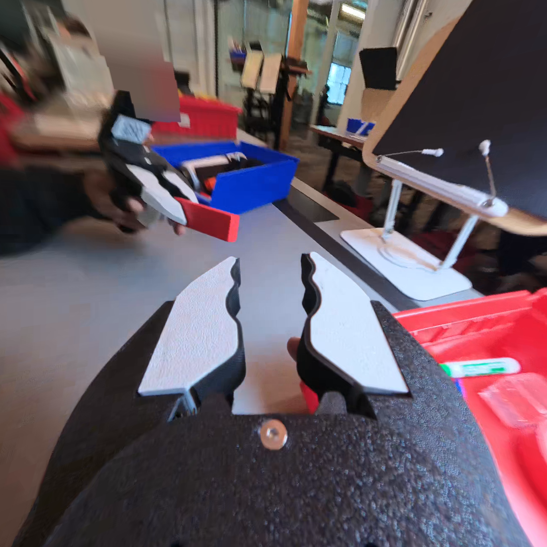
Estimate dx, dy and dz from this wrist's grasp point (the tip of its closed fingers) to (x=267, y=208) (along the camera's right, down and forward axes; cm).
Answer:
(-1.5, -15.4, 42.8)

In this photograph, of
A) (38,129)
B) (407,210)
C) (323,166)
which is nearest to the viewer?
(38,129)

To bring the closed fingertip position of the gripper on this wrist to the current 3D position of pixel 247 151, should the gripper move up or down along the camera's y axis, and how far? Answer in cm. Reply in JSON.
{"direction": "up", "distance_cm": 34.9}

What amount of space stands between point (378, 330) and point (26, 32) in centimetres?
648.7

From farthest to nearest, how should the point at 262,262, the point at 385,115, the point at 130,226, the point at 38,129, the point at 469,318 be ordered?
1. the point at 38,129
2. the point at 385,115
3. the point at 262,262
4. the point at 130,226
5. the point at 469,318

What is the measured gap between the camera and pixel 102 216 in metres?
0.344

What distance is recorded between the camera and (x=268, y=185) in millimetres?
545

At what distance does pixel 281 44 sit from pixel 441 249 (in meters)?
5.936

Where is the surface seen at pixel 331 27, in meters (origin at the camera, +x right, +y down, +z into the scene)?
(1.123, -4.760, 4.446)

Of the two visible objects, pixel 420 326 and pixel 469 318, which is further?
pixel 469 318

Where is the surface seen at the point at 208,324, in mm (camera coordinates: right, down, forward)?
(-23, 18, 82)

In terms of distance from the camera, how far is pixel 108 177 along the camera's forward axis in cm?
30.9

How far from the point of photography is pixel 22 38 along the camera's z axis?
11.840 ft

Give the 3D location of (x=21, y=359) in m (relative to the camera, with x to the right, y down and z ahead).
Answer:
(-0.240, 0.081, 0.218)

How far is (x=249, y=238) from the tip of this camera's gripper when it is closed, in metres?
0.315

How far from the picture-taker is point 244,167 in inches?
23.24

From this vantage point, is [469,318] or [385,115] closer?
[469,318]

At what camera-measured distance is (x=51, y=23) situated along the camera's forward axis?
1.873 meters

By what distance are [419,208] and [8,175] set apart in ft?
11.680

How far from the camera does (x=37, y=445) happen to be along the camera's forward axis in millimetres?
172

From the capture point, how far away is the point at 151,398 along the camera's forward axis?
0.060 m

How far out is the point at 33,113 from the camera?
0.773 meters

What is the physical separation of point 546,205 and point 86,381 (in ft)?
1.679

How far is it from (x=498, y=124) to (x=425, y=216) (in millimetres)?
2963

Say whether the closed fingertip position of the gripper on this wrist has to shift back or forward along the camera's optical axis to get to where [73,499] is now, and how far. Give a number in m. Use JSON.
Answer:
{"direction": "back", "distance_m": 0.100}

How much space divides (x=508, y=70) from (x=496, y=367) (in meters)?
0.380

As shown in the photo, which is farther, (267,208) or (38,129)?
(38,129)
